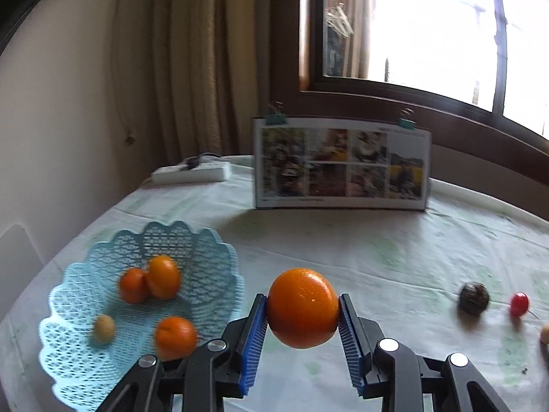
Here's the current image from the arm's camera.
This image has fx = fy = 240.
| the orange vs the table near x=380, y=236 nearer | orange |
